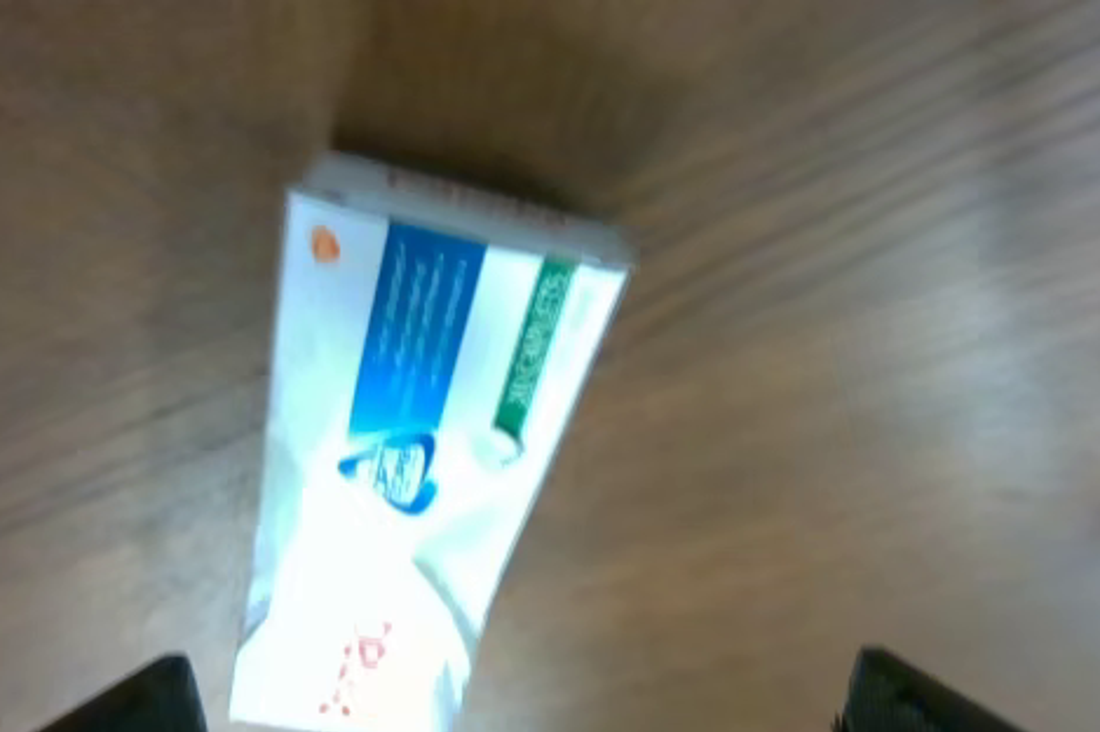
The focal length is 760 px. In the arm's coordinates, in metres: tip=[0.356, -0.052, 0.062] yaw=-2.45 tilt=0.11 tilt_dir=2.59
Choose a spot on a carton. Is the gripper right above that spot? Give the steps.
Carton: pixel (423, 446)
Spot straight below the gripper: (514, 475)
Error right in the image ≈ -0.016 m
Error up in the image ≈ 0.008 m
Image right, in the arm's axes = (cos(yaw), sin(yaw)) = (cos(-2.45), sin(-2.45)) = (-0.770, -0.638)
Image up, in the arm's axes = (-sin(yaw), cos(yaw)) = (0.638, -0.770)
Move = error right × image right + error up × image up = -0.016 × (-0.770, -0.638) + 0.008 × (0.638, -0.770) = (0.017, 0.004) m
New position = tip + move = (0.356, -0.052) + (0.017, 0.004) = (0.373, -0.048) m
Distance to move = √(0.017² + 0.004²) = 0.017 m
Lined up (within 0.02 m)? 0.017 < 0.02, so yes
